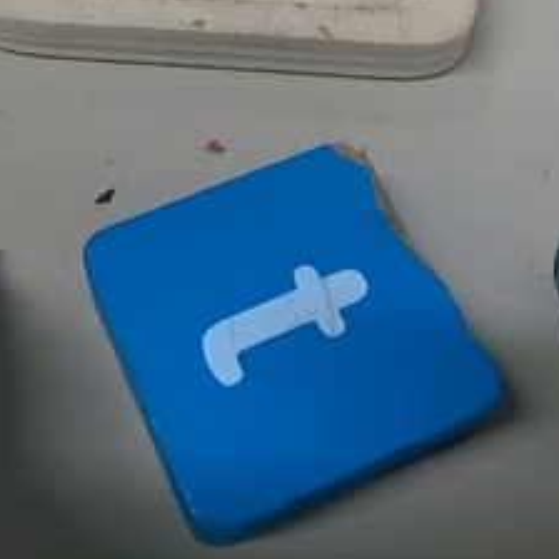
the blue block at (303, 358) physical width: 0.031 m
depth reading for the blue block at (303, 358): 0.093 m
